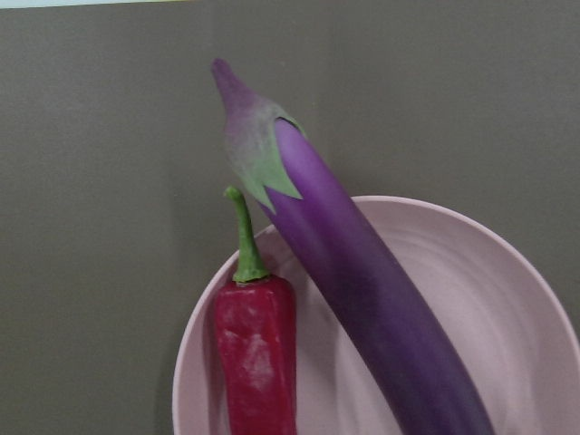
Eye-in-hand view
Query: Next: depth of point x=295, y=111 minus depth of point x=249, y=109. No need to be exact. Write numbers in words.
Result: seven centimetres
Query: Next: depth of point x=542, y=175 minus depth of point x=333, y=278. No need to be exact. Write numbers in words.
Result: six centimetres
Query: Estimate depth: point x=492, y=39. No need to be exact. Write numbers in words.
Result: twenty-five centimetres
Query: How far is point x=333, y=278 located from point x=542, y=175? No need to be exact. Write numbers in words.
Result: fifteen centimetres
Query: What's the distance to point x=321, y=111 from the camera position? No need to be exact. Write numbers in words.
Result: twenty-five centimetres
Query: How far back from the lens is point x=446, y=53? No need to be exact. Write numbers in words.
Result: twenty-five centimetres
